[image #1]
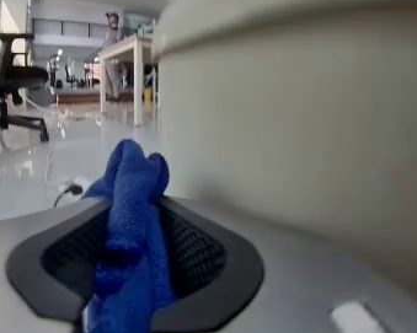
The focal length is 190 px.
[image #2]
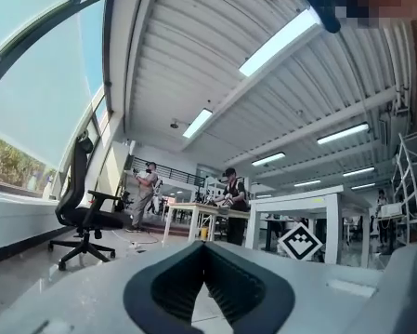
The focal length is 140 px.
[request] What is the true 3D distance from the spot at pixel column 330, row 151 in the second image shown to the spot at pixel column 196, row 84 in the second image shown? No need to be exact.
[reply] 4.2 meters.
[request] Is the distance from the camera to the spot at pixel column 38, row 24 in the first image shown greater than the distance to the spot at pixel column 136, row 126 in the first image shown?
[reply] Yes.
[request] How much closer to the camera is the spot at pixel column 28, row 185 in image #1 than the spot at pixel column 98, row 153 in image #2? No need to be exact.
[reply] 2.0 meters.
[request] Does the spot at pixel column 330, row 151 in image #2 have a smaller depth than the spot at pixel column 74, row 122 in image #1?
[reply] No.
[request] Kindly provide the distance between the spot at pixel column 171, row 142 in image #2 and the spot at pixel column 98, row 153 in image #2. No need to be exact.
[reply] 2.4 meters.
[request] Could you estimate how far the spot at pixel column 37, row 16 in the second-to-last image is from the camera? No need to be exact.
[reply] 2.2 meters.
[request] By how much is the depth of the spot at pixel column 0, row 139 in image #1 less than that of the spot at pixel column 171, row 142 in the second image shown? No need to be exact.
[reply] 3.9 meters.
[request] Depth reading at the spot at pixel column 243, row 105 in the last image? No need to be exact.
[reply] 2.7 meters.
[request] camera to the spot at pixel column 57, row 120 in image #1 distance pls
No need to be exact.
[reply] 1.3 meters.
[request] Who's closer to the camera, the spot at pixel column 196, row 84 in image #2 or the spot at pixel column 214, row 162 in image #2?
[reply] The spot at pixel column 196, row 84 in image #2.
